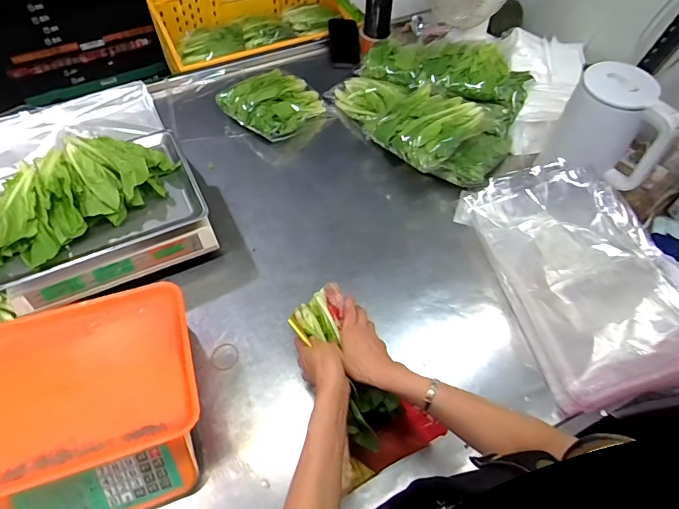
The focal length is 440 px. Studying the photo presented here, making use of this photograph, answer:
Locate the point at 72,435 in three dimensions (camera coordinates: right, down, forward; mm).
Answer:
(-341, 231, 570)

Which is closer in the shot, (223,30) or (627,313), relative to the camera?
(627,313)

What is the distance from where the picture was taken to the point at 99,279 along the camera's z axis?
0.738 metres

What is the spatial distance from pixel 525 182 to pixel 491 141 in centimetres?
14.3

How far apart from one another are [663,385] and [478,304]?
294 millimetres

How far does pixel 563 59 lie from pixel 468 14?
0.873 ft

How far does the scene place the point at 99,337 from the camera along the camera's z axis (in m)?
0.644

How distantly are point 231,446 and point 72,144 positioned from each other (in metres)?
0.592

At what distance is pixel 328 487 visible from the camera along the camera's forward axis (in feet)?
1.583

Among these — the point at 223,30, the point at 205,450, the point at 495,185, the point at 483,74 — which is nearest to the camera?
the point at 205,450

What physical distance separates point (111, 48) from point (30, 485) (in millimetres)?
1664

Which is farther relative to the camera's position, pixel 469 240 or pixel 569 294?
pixel 469 240

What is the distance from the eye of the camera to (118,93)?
1070 mm

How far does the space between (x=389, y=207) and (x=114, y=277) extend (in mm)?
548

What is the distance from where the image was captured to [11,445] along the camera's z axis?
559 millimetres

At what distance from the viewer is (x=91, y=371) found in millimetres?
622

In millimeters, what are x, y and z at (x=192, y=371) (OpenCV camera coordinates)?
(-202, 160, 610)

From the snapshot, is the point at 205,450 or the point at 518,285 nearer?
the point at 205,450

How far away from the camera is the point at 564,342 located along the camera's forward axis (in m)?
0.721

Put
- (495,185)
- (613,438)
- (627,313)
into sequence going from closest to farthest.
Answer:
(613,438) < (627,313) < (495,185)

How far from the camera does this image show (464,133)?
0.847 meters

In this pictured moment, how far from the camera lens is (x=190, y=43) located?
53.72 inches

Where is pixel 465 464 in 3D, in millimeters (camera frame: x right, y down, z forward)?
(187, 310, 646)
